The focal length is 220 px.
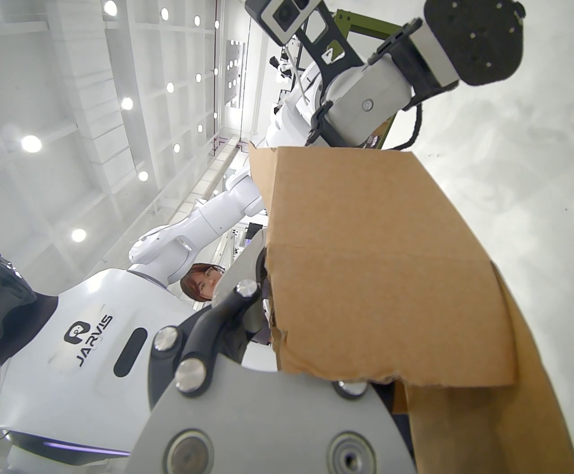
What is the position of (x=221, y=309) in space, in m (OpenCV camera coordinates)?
(-0.021, 0.031, 0.075)

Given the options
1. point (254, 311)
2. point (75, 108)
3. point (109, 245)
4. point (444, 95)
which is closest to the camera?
point (254, 311)

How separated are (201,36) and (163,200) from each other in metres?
4.543

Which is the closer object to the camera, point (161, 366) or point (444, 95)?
point (161, 366)

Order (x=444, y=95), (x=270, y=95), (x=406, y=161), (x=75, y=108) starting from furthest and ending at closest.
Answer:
(x=270, y=95), (x=75, y=108), (x=444, y=95), (x=406, y=161)

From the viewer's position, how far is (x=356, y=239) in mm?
70

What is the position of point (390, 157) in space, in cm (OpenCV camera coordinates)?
(5.8, -3.5, 11.1)

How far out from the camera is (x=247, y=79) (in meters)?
6.406

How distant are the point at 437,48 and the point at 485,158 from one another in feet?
0.768

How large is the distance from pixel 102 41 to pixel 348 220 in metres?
5.386

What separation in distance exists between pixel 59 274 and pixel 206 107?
568.2 cm

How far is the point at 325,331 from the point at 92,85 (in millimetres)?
5169

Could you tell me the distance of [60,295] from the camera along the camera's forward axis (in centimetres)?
34.5

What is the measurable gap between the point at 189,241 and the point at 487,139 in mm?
588

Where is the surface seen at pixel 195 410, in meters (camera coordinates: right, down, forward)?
(-0.021, 0.046, 0.048)

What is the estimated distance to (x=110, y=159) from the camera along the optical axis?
12.992 ft

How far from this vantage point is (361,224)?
0.074 meters

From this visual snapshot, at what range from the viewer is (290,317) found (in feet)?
0.185

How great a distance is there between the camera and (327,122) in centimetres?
15.7

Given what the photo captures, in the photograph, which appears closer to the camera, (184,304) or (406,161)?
(406,161)

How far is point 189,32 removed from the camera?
4.998m

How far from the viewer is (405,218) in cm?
7.7

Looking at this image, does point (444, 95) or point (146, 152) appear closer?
point (444, 95)
